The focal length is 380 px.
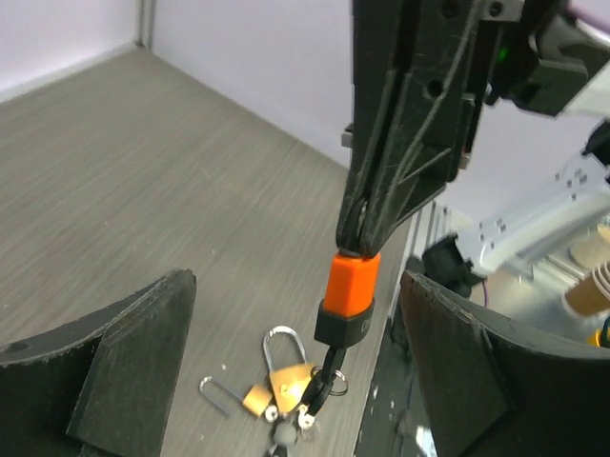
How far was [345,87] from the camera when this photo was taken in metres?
0.76

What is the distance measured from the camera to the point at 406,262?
0.71 meters

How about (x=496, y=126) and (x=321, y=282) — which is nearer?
(x=321, y=282)

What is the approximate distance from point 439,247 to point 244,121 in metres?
0.48

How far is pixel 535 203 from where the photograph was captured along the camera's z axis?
47.1 cm

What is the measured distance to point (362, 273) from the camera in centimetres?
17.0

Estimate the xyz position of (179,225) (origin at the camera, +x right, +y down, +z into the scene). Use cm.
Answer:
(-19.1, -0.8, 56.5)

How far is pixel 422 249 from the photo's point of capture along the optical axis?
0.75 metres

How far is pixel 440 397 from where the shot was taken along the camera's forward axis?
0.349ft

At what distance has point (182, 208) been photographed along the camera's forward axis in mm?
587

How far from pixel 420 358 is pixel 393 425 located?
438mm

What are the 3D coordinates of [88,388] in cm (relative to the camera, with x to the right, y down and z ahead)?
(-4.3, 3.2, 7.3)

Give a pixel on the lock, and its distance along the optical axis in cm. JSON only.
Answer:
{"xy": [291, 387], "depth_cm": 46.0}

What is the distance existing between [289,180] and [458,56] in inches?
22.55

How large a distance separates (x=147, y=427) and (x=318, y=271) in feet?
1.69

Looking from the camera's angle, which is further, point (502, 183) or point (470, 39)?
point (502, 183)

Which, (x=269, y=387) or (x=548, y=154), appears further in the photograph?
(x=548, y=154)

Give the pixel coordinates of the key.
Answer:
[333,372]

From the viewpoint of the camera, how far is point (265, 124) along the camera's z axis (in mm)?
812
